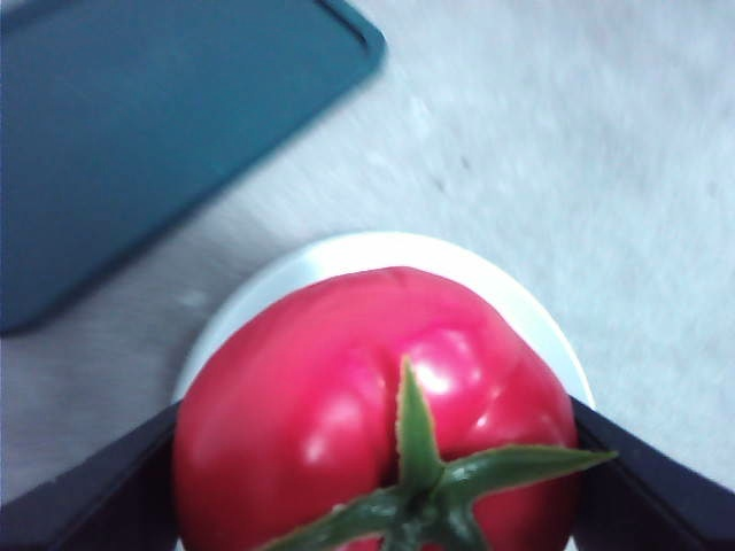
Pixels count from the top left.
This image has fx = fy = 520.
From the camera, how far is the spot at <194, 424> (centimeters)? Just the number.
9.6
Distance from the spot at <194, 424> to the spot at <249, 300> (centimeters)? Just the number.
15.4
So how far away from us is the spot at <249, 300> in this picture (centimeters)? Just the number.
24.7
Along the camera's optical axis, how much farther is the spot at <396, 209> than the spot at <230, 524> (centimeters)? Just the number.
21.3
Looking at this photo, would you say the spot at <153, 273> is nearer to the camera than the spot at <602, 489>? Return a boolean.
False
